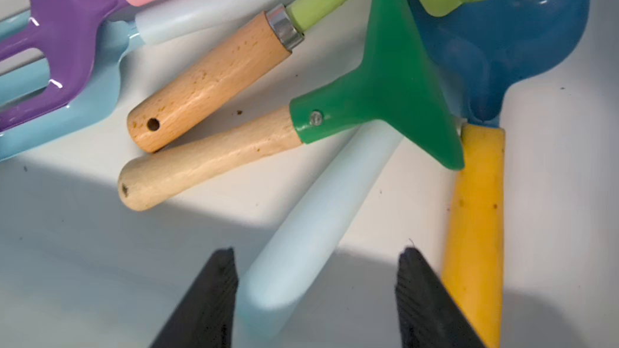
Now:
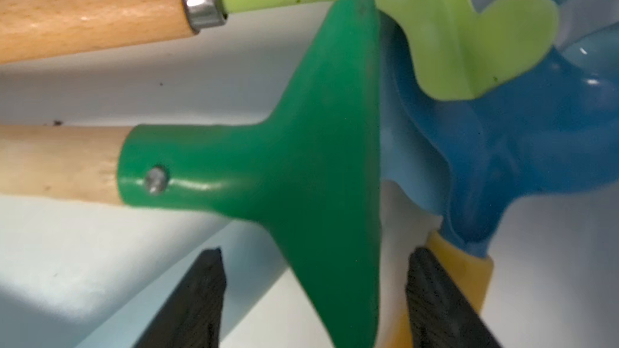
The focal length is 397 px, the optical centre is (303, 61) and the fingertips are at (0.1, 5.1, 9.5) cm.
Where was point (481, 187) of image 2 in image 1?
[487, 85]
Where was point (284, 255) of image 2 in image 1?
[396, 128]
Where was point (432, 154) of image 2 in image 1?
[451, 81]
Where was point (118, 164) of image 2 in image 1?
[292, 120]
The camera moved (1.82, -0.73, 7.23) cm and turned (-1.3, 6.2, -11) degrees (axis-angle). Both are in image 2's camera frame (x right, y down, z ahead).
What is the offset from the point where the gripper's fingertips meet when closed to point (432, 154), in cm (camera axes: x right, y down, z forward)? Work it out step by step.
Match in image 1: (451, 81)
Lens distortion: small, but non-square pixels can throw off triangulation
Depth ~ 11.4 cm
Right of the camera ~ 3.7 cm
Down from the camera ~ 2.5 cm
Offset = (right, down, depth) - fingertips = (3.7, 2.5, 11.4) - (0.1, 5.1, 9.5) = (3.6, -2.6, 1.9) cm
Would closing now pinch that exact spot? no
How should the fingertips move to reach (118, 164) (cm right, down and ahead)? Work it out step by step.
Match in image 1: (292, 120)
Lens distortion: small
Without the rotation = (292, 120) rotated by (1.3, -6.2, 11) degrees = (239, 104)
Shift in x = 239 - 118 = 121 px
Pixels from centre = 239 - 303 = -64 px
Depth = (focal length * move right - pixels from centre * move ahead) / shift = (397 * 1.82 - (-64) * 7.23) / 121 = (722.54 - (-462.72)) / 121 = 1185.26 / 121 = 9.8 cm
Right of the camera ~ -4.6 cm
Down from the camera ~ 2.4 cm
Offset = (right, down, depth) - fingertips = (-4.6, 2.4, 9.8) - (0.1, 5.1, 9.5) = (-4.7, -2.7, 0.3) cm
Would closing now pinch that exact spot? no
